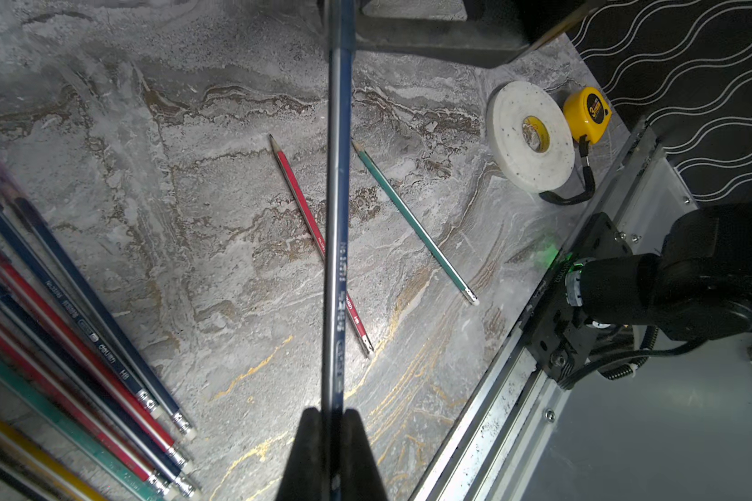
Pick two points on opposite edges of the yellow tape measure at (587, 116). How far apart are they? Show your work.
Actual span ≈ 5.7 cm
Edge pixels: (574, 94), (600, 138)
Apparent span = √((600 - 574)² + (138 - 94)²) = 51 px
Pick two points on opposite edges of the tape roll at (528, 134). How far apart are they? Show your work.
Actual span ≈ 12.0 cm
Edge pixels: (508, 83), (550, 190)
Apparent span = √((550 - 508)² + (190 - 83)²) = 115 px
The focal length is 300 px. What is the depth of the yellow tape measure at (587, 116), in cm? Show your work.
Depth = focal length · actual span / apparent span = 300 · 5.7 / 51 = 33.5 cm
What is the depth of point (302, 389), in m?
0.222
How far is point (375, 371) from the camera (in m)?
0.244
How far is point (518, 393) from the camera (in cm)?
28.8
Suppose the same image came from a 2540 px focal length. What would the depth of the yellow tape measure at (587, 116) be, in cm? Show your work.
Depth = focal length · actual span / apparent span = 2540 · 5.7 / 51 = 283.9 cm
